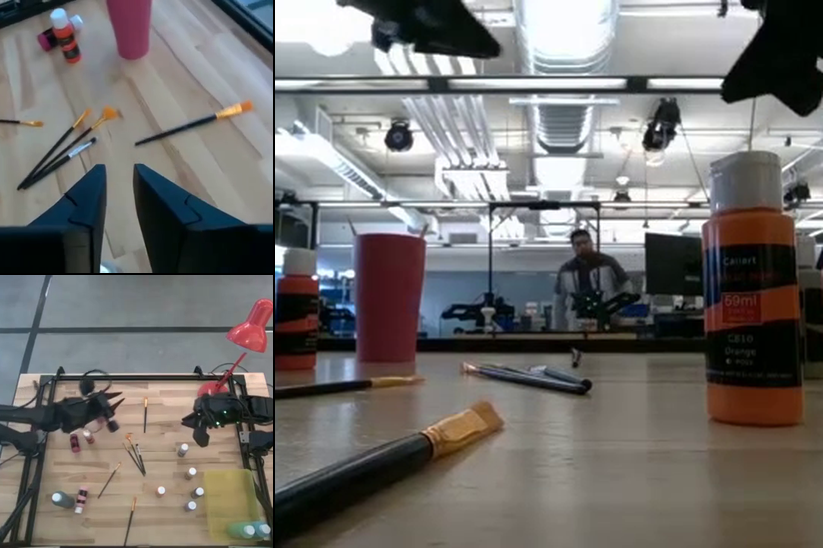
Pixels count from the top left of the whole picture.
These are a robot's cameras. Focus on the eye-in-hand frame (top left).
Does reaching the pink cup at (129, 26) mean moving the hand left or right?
Right
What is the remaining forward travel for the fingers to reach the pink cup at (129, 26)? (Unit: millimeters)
346mm
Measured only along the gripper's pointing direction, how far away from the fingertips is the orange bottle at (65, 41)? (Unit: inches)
15.0in
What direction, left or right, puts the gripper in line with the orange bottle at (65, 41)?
Left
